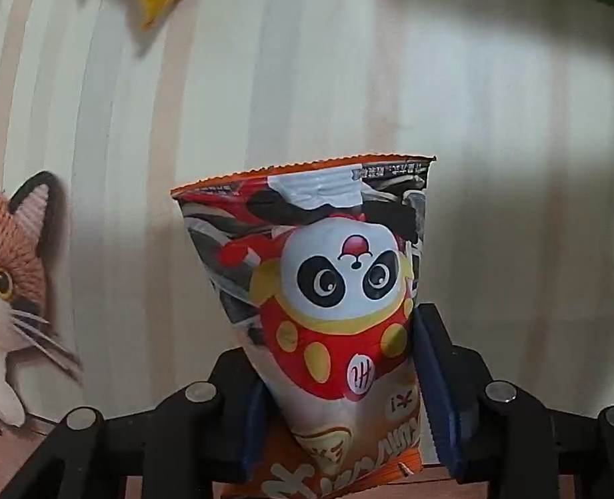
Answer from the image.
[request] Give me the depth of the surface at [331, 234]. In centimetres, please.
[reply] 8.3 centimeters
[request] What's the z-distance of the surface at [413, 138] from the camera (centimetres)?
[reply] 17.0 centimeters
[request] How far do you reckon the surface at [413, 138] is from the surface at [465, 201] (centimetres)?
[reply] 3.8 centimeters
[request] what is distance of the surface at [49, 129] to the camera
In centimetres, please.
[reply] 16.5 centimeters
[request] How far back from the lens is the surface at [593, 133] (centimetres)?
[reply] 17.2 centimeters
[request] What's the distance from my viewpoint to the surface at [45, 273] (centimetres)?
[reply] 17.5 centimeters
